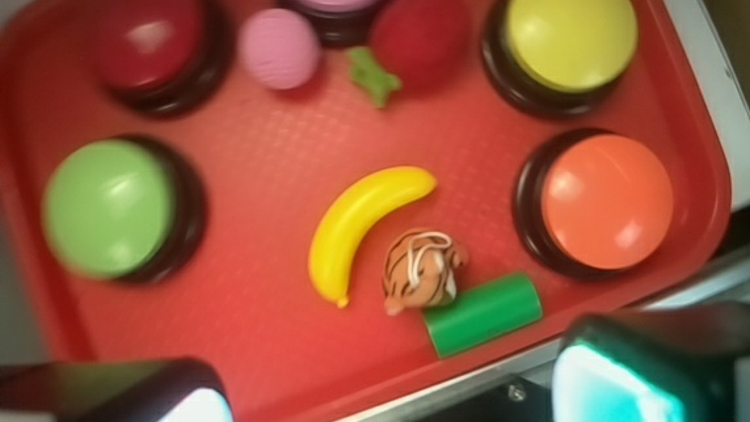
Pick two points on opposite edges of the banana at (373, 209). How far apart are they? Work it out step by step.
Physical size ≈ 8.2 cm
Edge pixels: (314, 287), (405, 167)
Size in the image = sqrt((405 - 314)^2 + (287 - 167)^2) = 151 px
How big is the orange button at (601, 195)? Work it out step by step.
Physical size ≈ 7.0 cm
Edge pixels: (561, 155), (655, 249)
Size in the image = sqrt((655 - 561)^2 + (249 - 155)^2) = 133 px
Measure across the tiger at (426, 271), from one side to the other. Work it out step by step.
Physical size ≈ 3.4 cm
Edge pixels: (384, 271), (453, 271)
Size in the image = 453 - 384 = 69 px
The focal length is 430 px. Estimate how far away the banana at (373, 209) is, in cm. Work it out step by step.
Depth = focal length * physical size / size in the image = 430 * 8.2 / 151 = 23.4 cm
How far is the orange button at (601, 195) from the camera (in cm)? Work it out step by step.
Depth = focal length * physical size / size in the image = 430 * 7.0 / 133 = 22.6 cm
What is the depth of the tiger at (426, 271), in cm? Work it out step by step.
Depth = focal length * physical size / size in the image = 430 * 3.4 / 69 = 21.2 cm
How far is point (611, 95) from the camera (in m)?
0.255
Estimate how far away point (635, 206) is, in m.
0.220
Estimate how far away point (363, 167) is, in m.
0.251
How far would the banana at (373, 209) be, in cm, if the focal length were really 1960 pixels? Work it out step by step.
Depth = focal length * physical size / size in the image = 1960 * 8.2 / 151 = 106.4 cm
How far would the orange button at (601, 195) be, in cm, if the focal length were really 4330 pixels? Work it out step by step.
Depth = focal length * physical size / size in the image = 4330 * 7.0 / 133 = 227.9 cm
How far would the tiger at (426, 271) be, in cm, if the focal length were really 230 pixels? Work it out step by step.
Depth = focal length * physical size / size in the image = 230 * 3.4 / 69 = 11.3 cm
